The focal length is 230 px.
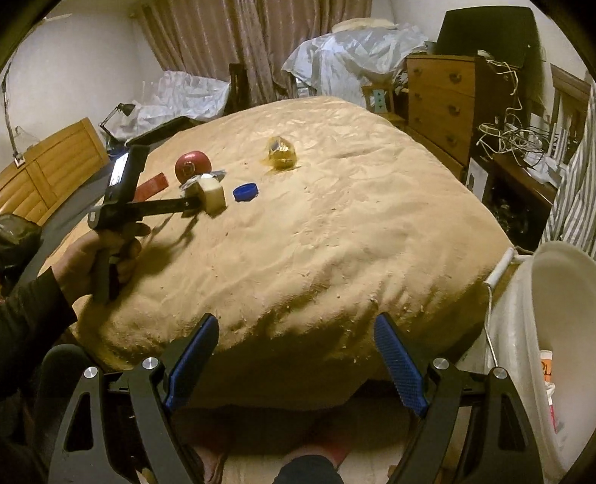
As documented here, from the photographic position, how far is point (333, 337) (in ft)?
0.64

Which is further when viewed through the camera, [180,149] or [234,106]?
[234,106]

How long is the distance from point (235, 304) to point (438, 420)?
190 millimetres

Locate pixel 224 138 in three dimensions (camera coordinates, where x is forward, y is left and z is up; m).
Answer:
(0.741, 0.260, 0.372)

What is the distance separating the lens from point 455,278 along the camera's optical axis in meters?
0.18

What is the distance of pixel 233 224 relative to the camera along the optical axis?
0.966ft

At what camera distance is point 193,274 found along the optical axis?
24.2cm

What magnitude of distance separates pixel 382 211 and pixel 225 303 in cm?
19.5

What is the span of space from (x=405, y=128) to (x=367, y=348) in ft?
5.91

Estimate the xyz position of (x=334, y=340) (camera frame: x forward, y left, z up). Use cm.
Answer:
(19.5, -3.4, -9.0)

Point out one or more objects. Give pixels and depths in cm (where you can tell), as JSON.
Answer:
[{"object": "white bin", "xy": [554, 335]}, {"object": "wooden dresser", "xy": [444, 105], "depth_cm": 91.7}, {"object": "wooden headboard", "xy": [43, 169]}, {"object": "striped cloth", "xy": [576, 192]}]

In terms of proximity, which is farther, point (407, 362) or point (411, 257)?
point (411, 257)

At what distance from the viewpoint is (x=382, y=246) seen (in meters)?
0.21

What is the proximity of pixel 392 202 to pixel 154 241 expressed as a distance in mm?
345

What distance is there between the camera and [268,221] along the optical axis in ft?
0.92

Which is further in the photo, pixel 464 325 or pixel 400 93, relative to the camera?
pixel 400 93

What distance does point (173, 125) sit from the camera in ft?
4.85

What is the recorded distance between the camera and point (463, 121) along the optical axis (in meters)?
0.80
